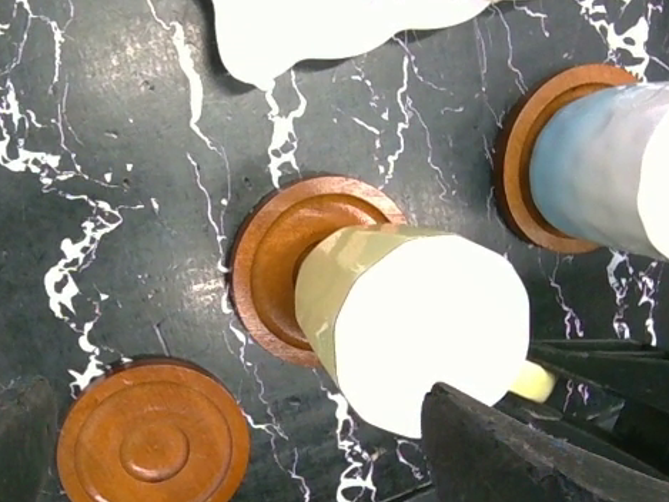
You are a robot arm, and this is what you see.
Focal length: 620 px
lateral delta fingertips to the mug @ (666, 157)
Right 7.5 inches
How far should the end effector advance along its axis to be level with the mug @ (666, 157)?
About 5.8 inches
